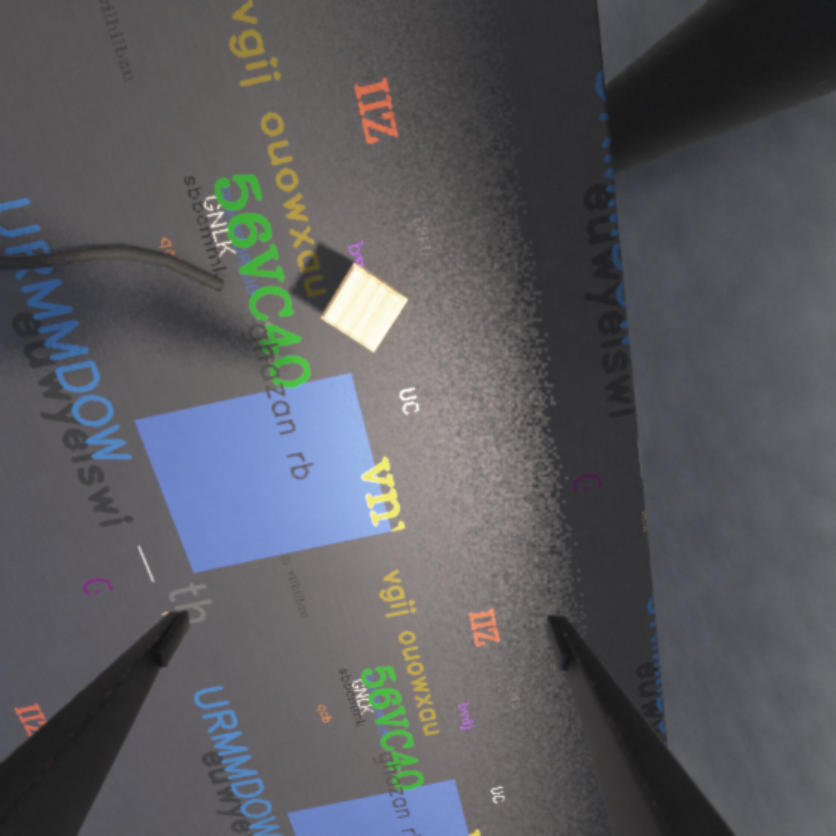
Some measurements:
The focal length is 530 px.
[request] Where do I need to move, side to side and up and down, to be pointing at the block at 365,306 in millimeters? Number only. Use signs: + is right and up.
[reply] [-8, +67]
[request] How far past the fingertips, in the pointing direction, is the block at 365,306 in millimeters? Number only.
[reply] 108
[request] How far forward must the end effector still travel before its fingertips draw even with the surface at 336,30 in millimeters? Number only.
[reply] 136
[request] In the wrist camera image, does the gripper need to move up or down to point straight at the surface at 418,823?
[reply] down
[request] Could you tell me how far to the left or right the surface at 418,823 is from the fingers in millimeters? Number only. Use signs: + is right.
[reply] +14
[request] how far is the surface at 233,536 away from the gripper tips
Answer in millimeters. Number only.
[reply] 162
